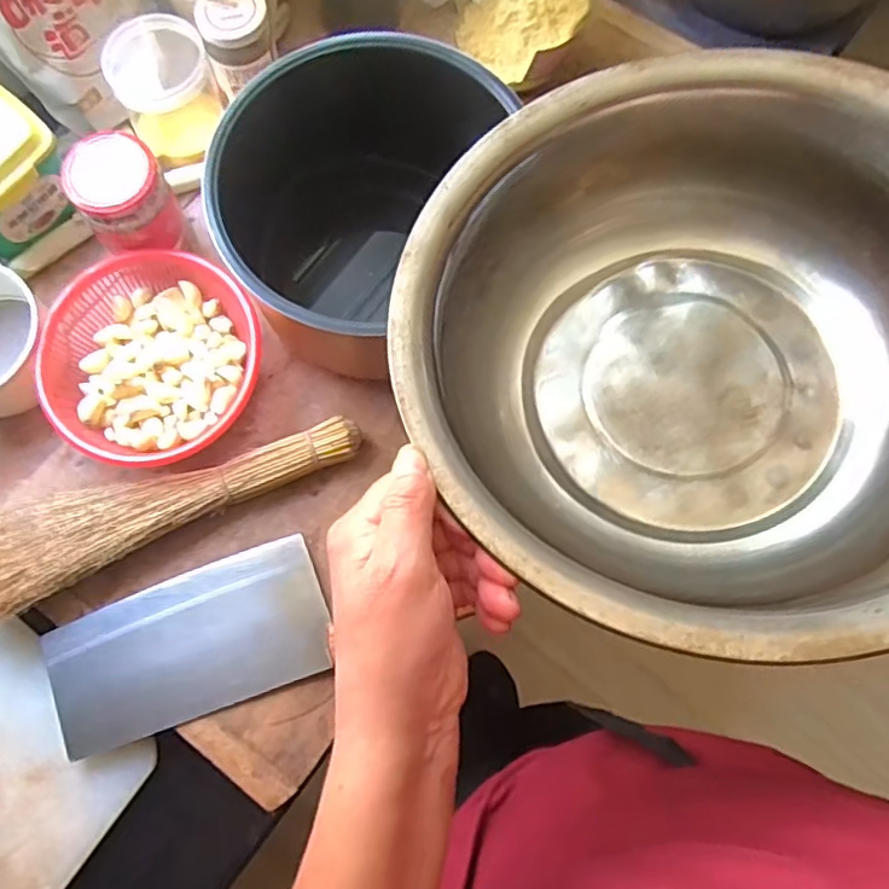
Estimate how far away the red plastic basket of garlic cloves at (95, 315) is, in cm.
56.1
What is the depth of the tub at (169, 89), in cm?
59.5
